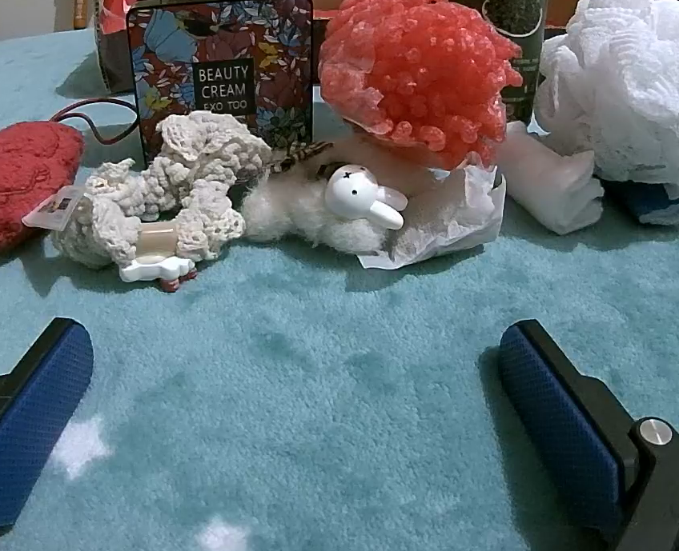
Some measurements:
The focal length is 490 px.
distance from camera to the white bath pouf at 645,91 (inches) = 5
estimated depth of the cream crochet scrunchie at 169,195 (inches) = 6
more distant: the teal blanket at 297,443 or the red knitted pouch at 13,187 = red knitted pouch
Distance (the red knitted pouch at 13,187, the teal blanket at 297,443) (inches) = 4
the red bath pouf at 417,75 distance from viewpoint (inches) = 5
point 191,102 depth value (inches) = 7
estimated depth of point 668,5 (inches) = 5
